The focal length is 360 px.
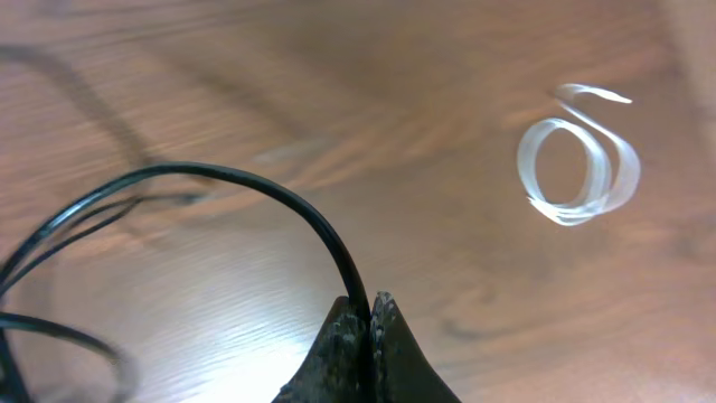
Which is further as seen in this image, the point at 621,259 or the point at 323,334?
the point at 621,259

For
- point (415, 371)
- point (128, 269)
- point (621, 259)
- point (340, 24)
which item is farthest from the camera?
point (621, 259)

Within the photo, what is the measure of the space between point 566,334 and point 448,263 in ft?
0.544

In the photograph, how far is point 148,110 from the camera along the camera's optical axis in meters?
0.362

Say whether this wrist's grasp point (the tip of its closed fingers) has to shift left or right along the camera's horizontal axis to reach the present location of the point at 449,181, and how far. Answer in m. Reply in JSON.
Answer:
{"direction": "right", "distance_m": 0.105}

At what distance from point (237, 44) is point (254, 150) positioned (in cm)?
11.4

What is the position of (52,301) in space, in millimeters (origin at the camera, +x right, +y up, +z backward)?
(-286, -96, -340)

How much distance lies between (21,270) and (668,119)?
734mm

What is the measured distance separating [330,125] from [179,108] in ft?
0.506

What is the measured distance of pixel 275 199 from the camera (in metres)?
0.376

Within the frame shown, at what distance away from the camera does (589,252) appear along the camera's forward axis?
424 millimetres

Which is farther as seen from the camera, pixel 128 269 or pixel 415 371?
pixel 128 269

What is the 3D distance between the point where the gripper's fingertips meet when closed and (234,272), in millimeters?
300

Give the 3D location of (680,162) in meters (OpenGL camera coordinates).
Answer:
(0.407, 0.046, -0.449)

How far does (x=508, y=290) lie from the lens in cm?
40.8

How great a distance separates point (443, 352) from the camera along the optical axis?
0.393 m

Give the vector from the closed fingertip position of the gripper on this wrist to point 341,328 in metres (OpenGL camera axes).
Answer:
(-0.003, 0.008, 0.018)

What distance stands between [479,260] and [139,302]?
355mm

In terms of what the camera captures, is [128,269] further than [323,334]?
Yes

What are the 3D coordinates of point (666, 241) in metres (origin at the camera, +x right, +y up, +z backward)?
(0.381, -0.051, -0.440)

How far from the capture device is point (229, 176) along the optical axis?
1.214 feet

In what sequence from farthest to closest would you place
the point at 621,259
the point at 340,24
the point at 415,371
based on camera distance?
the point at 621,259, the point at 340,24, the point at 415,371

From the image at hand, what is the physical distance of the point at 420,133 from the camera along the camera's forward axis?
403 millimetres

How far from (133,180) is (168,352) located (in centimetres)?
17.2

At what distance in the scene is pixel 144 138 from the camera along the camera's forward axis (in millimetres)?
360

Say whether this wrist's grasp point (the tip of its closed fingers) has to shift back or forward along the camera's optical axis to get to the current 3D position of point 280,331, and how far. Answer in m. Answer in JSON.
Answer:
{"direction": "forward", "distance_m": 0.275}

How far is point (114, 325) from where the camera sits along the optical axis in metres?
0.347
